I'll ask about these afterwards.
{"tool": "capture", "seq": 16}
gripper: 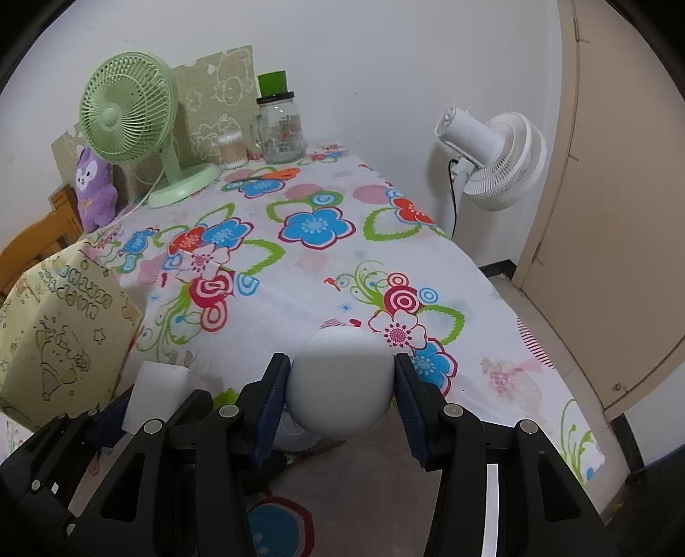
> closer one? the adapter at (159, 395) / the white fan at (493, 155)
adapter
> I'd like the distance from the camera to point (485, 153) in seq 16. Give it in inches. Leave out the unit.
19.1
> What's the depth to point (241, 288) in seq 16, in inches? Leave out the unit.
8.5
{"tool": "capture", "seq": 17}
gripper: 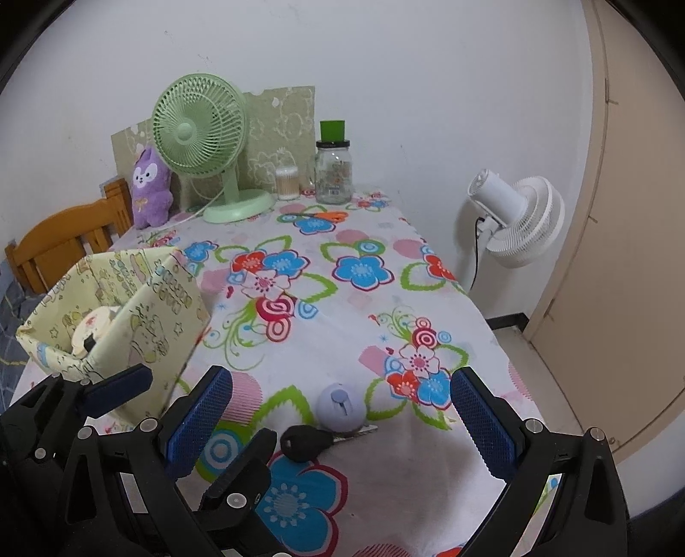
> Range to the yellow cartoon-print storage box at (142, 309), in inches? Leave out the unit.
6.5
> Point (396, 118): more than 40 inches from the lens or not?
no
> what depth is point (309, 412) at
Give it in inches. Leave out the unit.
7.7
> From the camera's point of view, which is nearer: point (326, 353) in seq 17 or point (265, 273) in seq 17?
point (326, 353) in seq 17
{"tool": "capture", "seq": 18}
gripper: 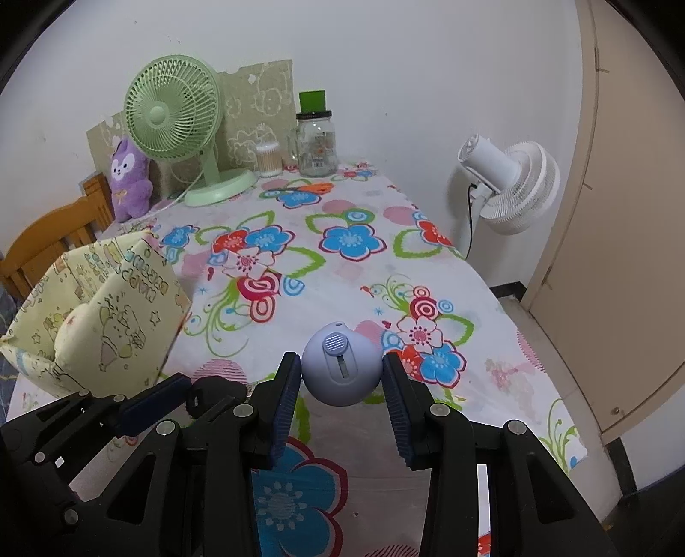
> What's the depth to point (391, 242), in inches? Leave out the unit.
12.4
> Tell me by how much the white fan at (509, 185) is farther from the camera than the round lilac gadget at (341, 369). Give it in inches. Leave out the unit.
16.1
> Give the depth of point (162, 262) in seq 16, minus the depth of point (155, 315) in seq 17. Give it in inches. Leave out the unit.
3.1
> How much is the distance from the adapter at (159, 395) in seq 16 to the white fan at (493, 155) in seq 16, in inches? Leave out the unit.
27.6
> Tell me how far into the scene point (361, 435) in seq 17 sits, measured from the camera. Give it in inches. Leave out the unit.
7.1
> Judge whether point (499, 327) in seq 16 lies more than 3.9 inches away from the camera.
yes
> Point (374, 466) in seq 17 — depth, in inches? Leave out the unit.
6.3
